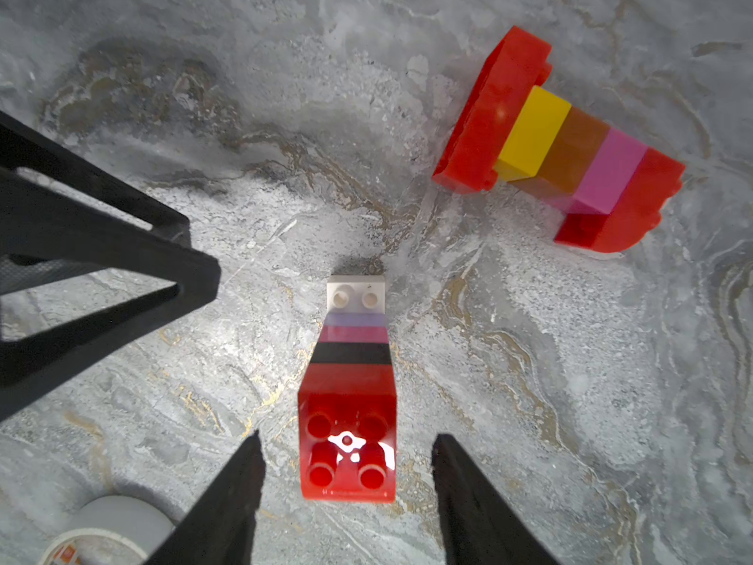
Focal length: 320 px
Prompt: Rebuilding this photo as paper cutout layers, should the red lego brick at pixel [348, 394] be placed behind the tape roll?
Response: no

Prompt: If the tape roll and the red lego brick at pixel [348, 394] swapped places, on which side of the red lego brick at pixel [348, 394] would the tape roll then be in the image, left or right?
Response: right

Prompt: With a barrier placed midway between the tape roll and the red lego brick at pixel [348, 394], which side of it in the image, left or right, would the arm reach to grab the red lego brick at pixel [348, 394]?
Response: right

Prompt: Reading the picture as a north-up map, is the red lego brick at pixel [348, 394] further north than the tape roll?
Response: yes

